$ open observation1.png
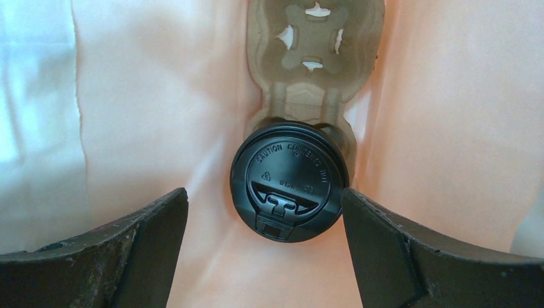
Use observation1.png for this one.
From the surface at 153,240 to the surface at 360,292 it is 89 mm.
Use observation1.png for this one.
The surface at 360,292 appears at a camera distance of 120 mm.
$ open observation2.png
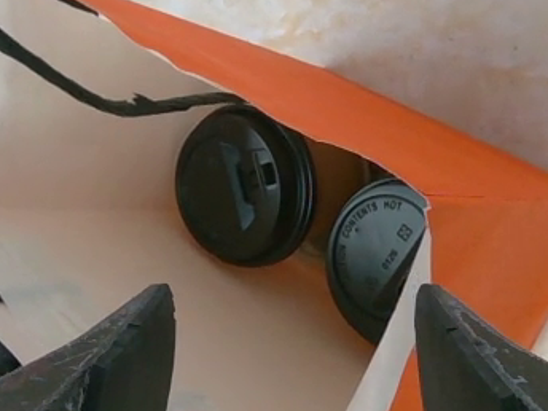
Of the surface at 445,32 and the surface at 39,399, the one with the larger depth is the surface at 445,32.
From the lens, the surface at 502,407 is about 84 mm away.
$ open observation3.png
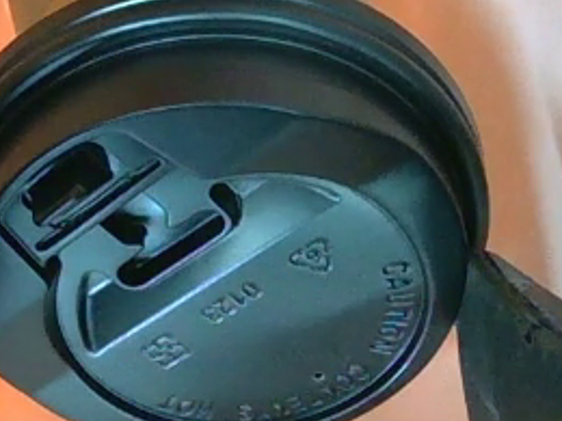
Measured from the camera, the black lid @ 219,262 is 139 mm away.
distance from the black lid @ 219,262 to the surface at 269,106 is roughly 28 mm
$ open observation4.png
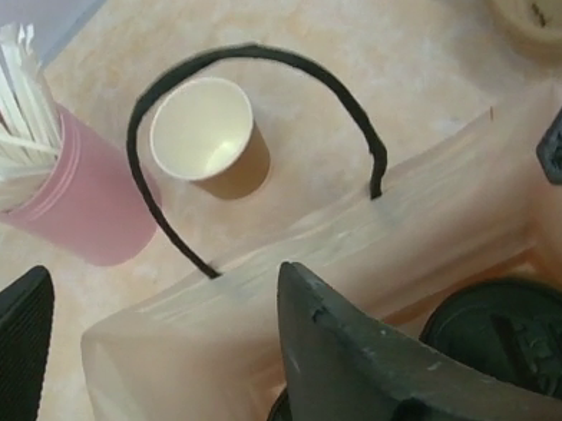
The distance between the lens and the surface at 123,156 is 550 mm.
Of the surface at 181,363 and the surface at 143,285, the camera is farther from the surface at 143,285.
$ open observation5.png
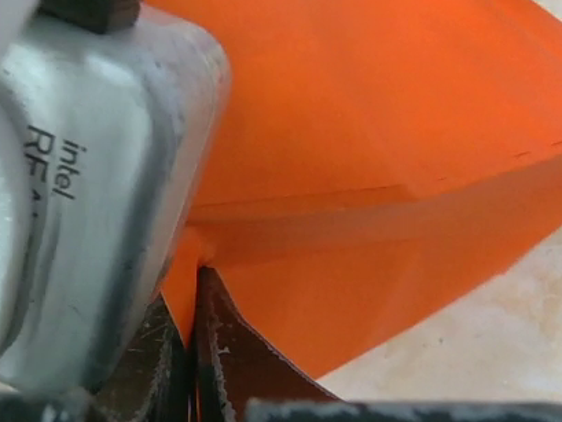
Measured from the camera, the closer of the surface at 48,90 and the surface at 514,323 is the surface at 48,90.
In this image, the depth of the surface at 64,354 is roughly 66 mm.
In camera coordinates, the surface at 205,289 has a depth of 124 mm.
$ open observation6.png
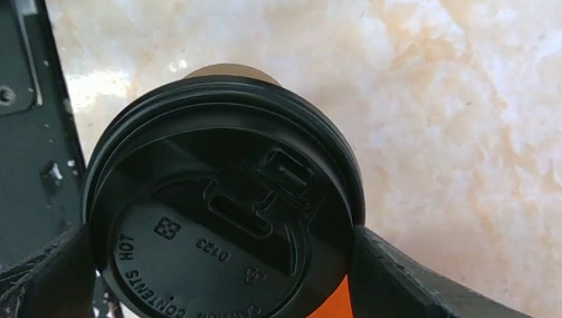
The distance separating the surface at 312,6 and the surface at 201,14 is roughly 66 mm.
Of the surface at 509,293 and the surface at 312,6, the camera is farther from the surface at 509,293.
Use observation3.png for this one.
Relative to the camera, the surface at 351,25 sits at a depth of 130 mm.
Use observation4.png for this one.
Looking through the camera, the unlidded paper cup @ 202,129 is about 503 mm away.
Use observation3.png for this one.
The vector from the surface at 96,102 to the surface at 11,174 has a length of 15 mm.
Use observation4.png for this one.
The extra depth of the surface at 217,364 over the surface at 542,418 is 276 mm.
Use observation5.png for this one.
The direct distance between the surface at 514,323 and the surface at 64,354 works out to 294 mm.
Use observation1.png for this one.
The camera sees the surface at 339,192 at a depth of 169 mm.
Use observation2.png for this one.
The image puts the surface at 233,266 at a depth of 377 mm.
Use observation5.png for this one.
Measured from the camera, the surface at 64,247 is 60 mm away.
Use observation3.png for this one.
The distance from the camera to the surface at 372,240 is 139 mm.
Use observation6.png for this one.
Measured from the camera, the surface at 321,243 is 136 mm away.
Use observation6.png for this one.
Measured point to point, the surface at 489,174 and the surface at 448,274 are 74 mm apart.
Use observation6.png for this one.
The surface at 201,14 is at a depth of 272 mm.
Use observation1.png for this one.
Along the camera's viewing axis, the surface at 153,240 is 103 mm out.
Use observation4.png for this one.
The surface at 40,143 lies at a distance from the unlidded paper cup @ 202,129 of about 135 mm.
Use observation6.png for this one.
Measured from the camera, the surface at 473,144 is 334 mm away.
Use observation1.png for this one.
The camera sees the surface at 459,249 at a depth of 73 mm.
